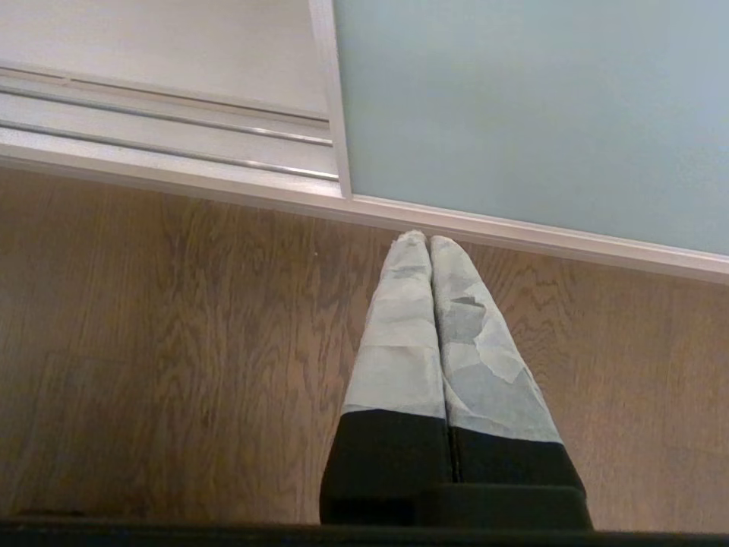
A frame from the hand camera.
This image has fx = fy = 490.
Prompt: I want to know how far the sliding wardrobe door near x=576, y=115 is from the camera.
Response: 12.2 in from the camera.

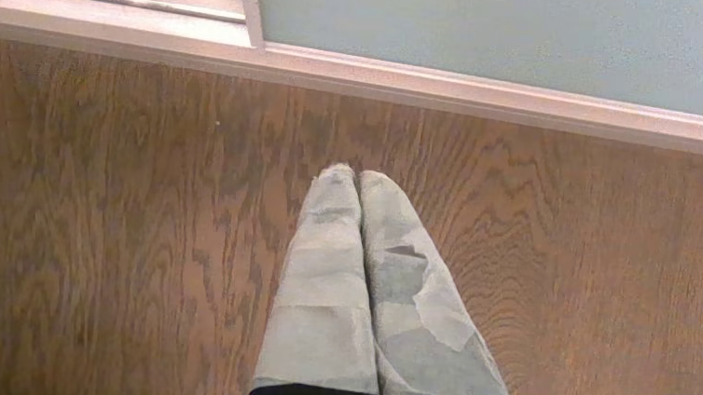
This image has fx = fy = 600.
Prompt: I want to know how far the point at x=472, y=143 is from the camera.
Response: 23.0 in from the camera.

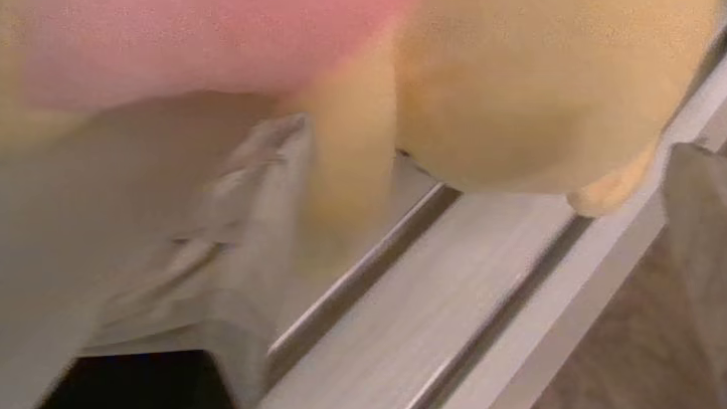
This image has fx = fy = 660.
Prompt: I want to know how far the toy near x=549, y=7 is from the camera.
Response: 5.2 in from the camera.

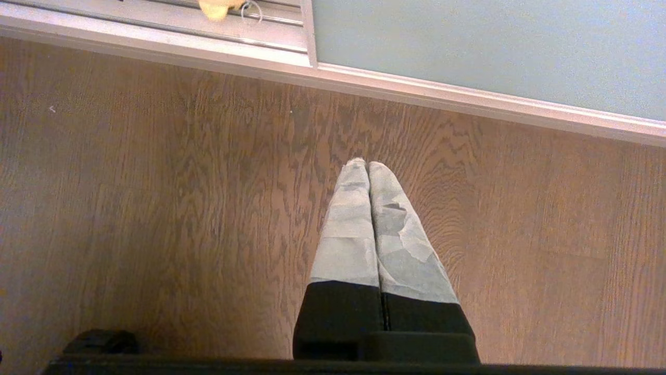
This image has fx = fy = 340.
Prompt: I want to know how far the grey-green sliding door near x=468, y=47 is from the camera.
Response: 14.8 in from the camera.

